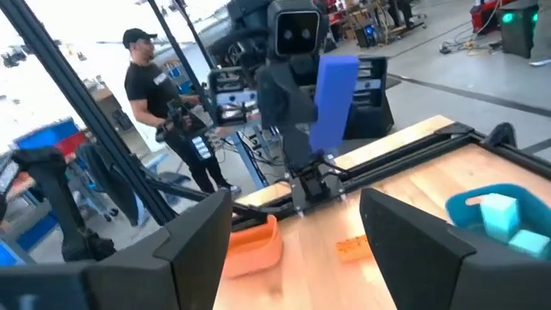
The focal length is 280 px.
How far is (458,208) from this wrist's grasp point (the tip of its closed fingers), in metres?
0.428

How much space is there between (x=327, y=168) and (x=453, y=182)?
0.266 metres

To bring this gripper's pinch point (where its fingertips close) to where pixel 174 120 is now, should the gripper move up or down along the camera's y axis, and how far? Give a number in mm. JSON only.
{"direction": "up", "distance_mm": 234}

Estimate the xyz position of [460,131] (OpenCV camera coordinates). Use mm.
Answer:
(429, -49, 633)

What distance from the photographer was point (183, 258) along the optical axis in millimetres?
59

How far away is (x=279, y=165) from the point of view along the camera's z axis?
2.519m

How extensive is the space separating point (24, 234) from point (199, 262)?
11.759 feet

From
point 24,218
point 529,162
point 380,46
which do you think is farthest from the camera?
point 380,46

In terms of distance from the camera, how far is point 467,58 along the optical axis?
3.397 meters

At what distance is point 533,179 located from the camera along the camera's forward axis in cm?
46.2

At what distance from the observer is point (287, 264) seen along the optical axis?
538 mm

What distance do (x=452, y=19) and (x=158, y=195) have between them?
6365mm

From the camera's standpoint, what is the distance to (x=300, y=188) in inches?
27.66

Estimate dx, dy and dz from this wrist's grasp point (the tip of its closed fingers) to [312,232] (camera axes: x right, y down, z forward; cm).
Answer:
(7.1, 15.0, 47.7)

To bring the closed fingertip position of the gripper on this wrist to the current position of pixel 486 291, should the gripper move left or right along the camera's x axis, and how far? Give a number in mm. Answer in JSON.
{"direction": "right", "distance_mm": 30}

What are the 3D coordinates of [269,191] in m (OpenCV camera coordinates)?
(-0.014, 0.114, 0.808)

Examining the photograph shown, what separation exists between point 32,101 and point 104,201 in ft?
7.287

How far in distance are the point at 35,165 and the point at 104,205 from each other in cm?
331.8

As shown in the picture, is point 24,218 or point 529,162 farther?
point 24,218

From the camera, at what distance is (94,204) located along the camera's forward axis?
3441 millimetres

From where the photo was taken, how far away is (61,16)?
3.793 metres

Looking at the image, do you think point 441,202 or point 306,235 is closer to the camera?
point 441,202

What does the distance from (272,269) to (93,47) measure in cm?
491.7

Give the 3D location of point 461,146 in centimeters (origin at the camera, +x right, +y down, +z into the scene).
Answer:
(42.1, -1.2, 61.5)

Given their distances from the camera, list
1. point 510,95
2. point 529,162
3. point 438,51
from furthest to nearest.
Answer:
point 438,51 > point 510,95 > point 529,162

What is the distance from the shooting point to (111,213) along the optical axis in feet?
11.614

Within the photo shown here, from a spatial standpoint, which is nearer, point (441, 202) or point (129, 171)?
point (441, 202)
